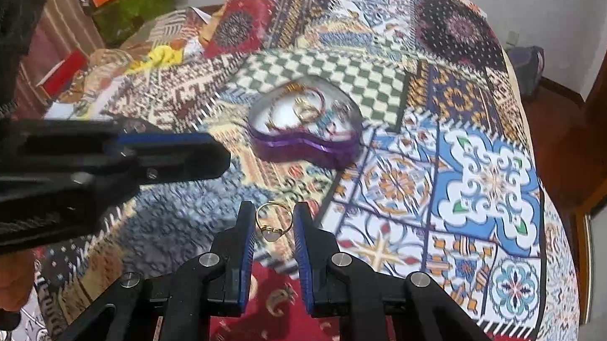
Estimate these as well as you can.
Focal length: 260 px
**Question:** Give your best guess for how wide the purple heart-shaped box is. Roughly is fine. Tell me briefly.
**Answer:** The purple heart-shaped box has a width of 99 mm.

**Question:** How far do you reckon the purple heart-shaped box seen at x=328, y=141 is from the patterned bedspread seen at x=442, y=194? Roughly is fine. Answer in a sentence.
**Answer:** The patterned bedspread seen at x=442, y=194 lies at a distance from the purple heart-shaped box seen at x=328, y=141 of about 110 mm.

